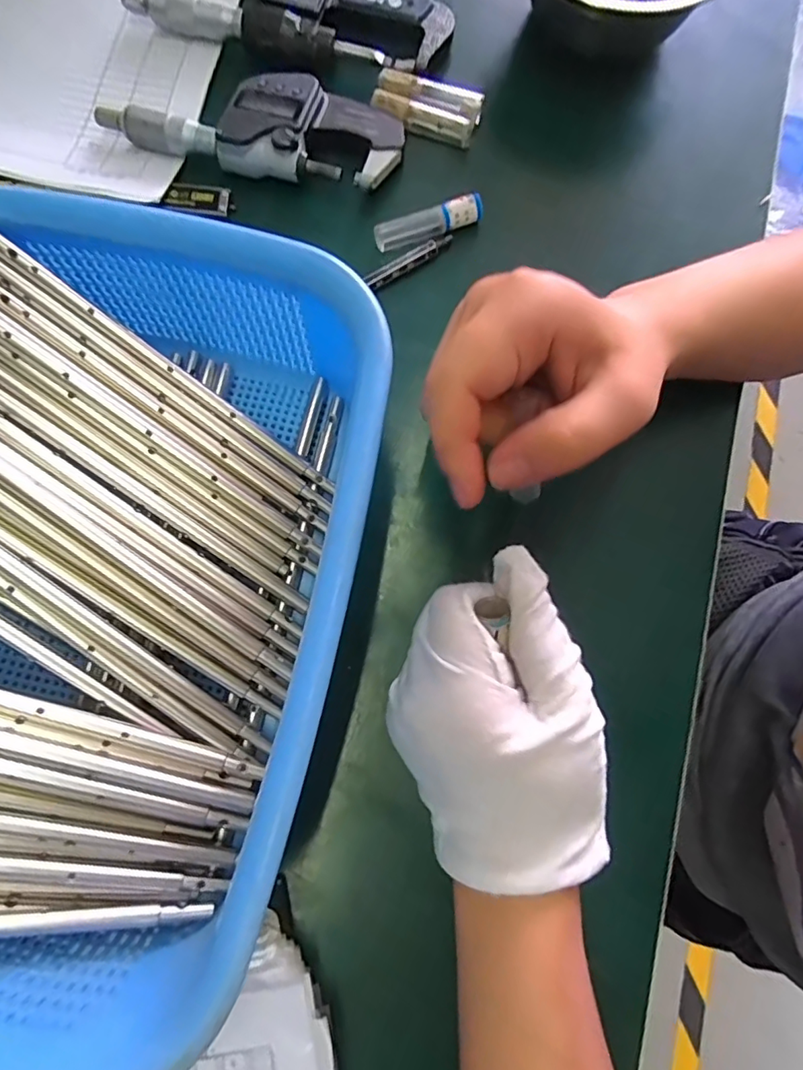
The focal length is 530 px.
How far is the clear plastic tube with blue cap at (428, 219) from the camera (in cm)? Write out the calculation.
Edge pixels: (375, 242), (482, 205)
Real size ≈ 6.0 cm
Size in pixels = √((482 − 375)² + (242 − 205)²) = 113 px
Depth = focal length × real size / size in pixels = 530 × 6.0 / 113 = 28.1 cm
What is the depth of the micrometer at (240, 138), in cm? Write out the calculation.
Edge pixels: (94, 107), (405, 142)
Real size ≈ 16.5 cm
Size in pixels = √((405 − 94)² + (142 − 107)²) = 313 px
Depth = focal length × real size / size in pixels = 530 × 16.5 / 313 = 27.9 cm
